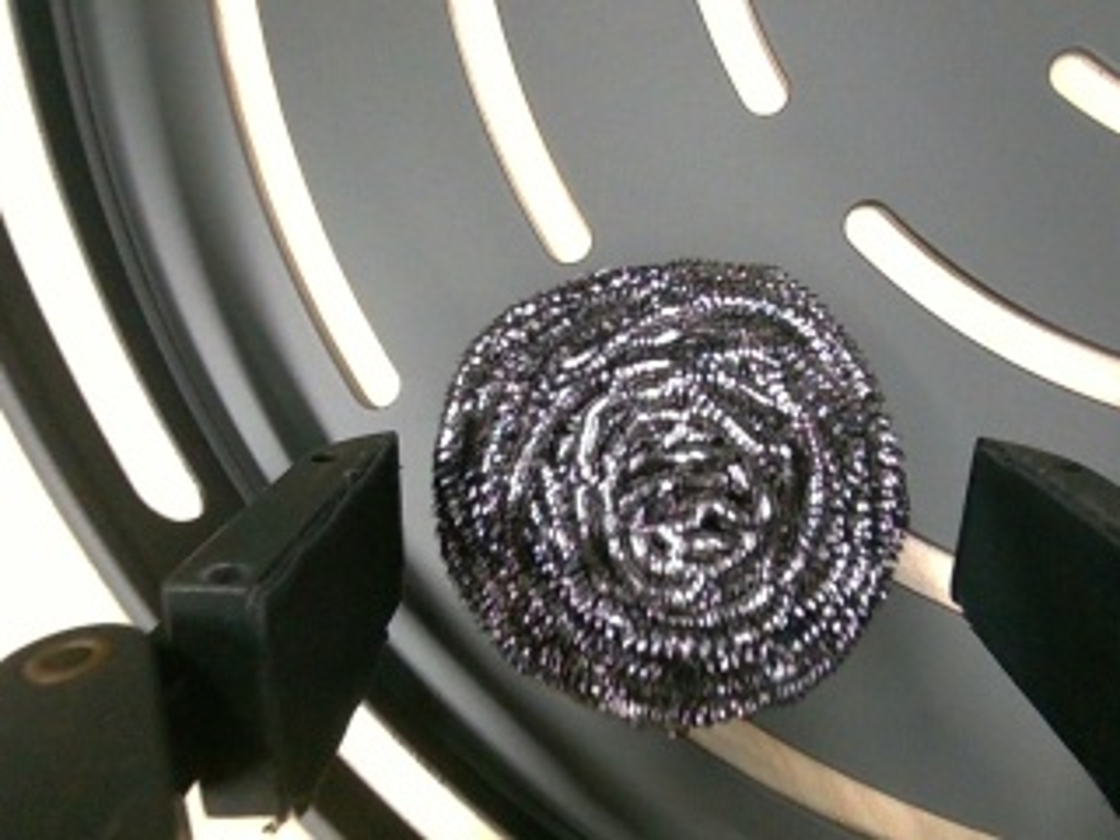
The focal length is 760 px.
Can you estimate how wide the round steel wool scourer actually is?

Around 2.3 in.

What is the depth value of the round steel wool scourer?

Around 3.5 in.

